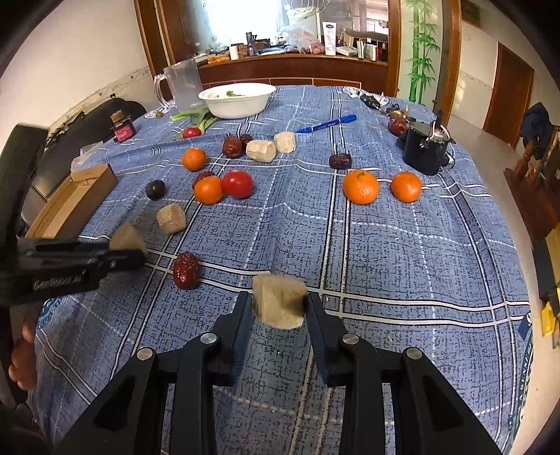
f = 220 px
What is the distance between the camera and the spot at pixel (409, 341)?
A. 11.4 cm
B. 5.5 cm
A
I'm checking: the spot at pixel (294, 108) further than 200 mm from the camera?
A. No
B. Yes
B
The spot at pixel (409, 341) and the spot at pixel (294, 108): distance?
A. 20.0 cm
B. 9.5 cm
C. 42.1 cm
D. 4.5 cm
C
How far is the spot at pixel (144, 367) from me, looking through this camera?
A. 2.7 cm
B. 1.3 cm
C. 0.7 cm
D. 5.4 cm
D
